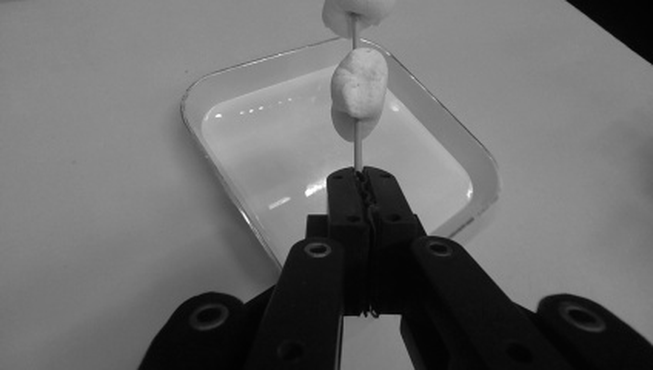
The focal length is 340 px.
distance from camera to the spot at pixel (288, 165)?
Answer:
Around 19.3 centimetres.
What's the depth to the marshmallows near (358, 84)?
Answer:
Somewhere near 8.8 centimetres.
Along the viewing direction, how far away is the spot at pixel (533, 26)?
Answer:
34.7 centimetres from the camera.
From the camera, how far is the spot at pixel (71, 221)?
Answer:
Close to 15.4 centimetres.
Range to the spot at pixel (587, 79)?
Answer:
The spot at pixel (587, 79) sits about 31.7 centimetres away.
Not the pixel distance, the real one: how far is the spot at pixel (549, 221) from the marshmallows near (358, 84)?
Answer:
I'd say 19.6 centimetres.
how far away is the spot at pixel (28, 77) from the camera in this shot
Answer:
Estimated at 18.8 centimetres.
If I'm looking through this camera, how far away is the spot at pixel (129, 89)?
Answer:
Roughly 19.8 centimetres.
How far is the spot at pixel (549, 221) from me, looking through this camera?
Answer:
It's about 21.8 centimetres away.
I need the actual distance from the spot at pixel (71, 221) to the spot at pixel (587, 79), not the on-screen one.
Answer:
41.9 centimetres
